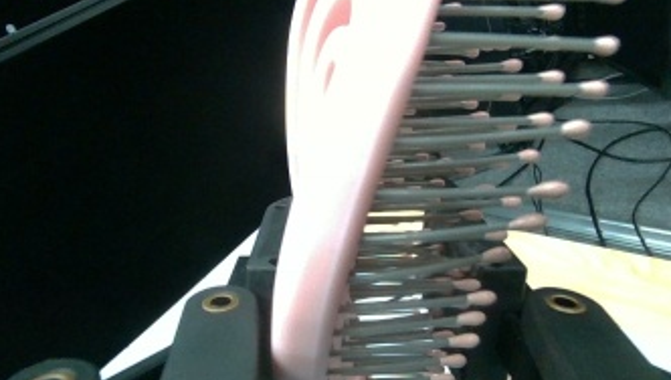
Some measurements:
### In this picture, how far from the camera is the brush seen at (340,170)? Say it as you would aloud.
Two inches

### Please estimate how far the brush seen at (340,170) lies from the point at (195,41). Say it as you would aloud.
Forty-nine inches

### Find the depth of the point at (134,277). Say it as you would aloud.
Forty-five inches

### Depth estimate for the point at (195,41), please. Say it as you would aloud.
Forty-six inches

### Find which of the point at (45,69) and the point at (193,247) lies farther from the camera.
The point at (193,247)

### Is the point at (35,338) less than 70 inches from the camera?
Yes

